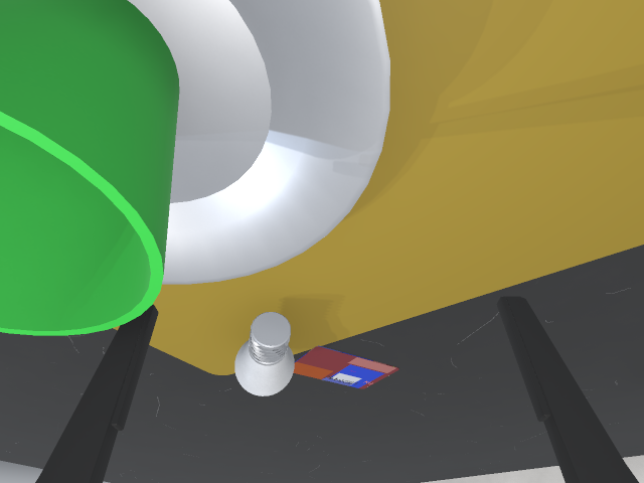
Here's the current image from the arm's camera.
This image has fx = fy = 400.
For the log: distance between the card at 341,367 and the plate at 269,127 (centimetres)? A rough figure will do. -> About 24 centimetres
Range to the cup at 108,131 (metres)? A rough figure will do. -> About 0.08 metres
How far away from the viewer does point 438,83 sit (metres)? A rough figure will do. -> About 0.16 metres
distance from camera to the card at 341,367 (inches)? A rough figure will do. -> About 14 inches
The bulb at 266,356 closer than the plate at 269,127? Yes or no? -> No
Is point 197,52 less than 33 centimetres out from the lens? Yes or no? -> Yes
